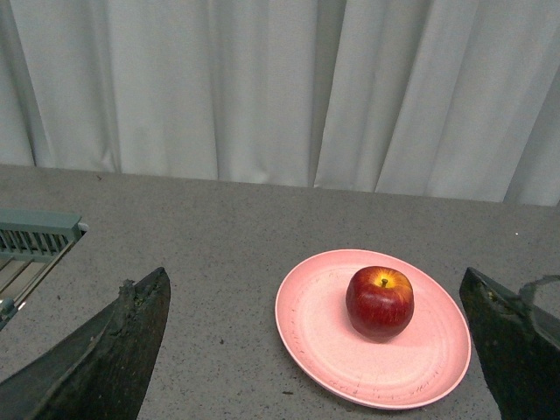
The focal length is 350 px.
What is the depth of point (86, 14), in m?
0.609
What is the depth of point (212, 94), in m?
0.664
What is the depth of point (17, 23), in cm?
59.6
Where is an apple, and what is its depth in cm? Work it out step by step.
Pixel: (380, 297)
Edge pixels: (379, 266), (379, 340)
Apparent span = 340 − 266 = 74 px
Physical span ≈ 8.4 cm
Depth = focal length × physical span / apparent span = 350 × 8.4 / 74 = 39.7 cm
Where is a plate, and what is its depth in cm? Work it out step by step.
Pixel: (411, 371)
Edge pixels: (278, 291), (467, 367)
Apparent span = √((467 − 278)² + (367 − 291)²) = 204 px
Physical span ≈ 22.5 cm
Depth = focal length × physical span / apparent span = 350 × 22.5 / 204 = 38.6 cm
